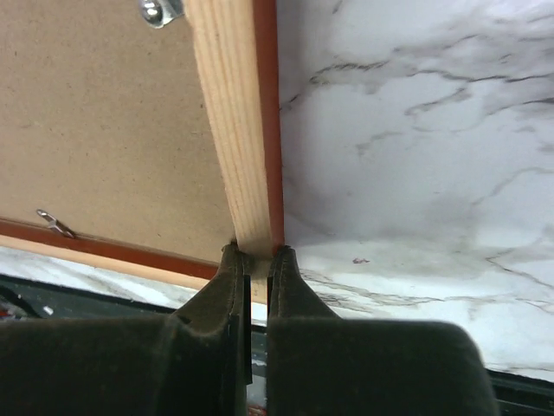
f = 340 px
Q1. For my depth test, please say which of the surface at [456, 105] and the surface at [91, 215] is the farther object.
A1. Of the surface at [456, 105] and the surface at [91, 215], the one farther from the camera is the surface at [91, 215].

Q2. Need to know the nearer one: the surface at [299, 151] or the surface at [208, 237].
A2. Of the surface at [299, 151] and the surface at [208, 237], the one in front from the camera's view is the surface at [299, 151].

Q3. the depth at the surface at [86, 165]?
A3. The depth at the surface at [86, 165] is 140 mm.

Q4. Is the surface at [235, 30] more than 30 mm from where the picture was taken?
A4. Yes.

